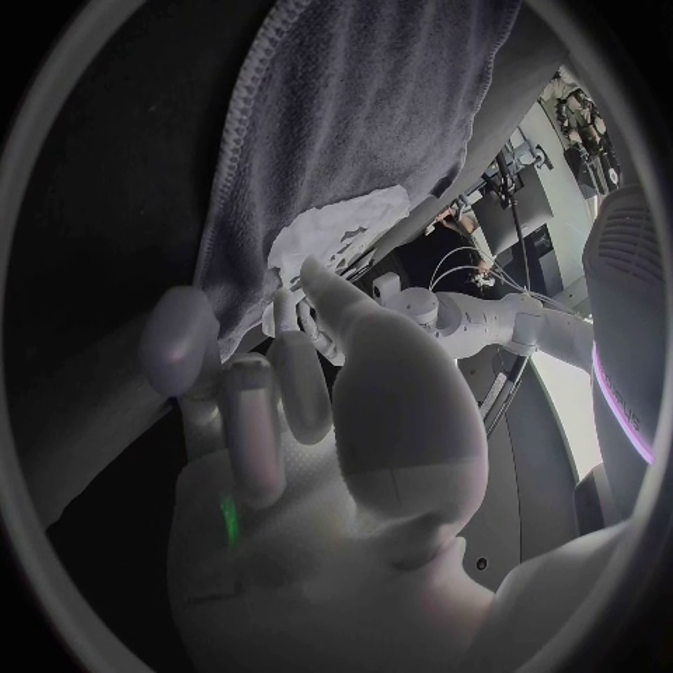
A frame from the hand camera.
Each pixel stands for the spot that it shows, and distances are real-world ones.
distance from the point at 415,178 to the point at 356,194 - 9.1 centimeters.
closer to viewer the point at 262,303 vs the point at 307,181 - The point at 307,181.
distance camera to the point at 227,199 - 6.1 centimeters.
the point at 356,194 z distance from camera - 13.3 centimeters.
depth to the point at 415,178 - 16.6 centimeters.
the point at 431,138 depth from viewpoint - 10.6 centimeters.
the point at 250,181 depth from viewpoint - 6.1 centimeters.
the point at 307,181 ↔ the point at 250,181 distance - 3.4 centimeters.
